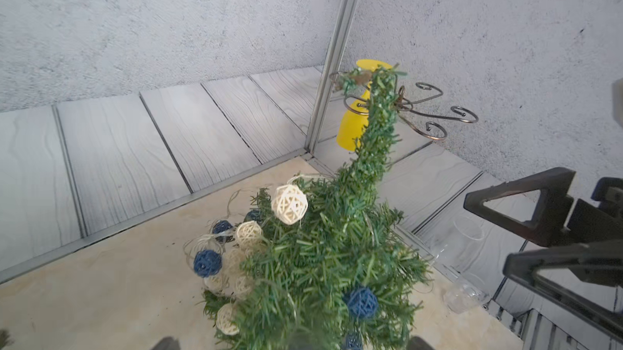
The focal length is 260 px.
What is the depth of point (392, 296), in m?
0.227
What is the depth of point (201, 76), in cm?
53.0
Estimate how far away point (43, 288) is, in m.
0.436
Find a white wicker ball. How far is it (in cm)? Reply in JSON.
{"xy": [288, 201], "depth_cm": 20.2}
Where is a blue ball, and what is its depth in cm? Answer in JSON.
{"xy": [360, 299], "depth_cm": 20.7}
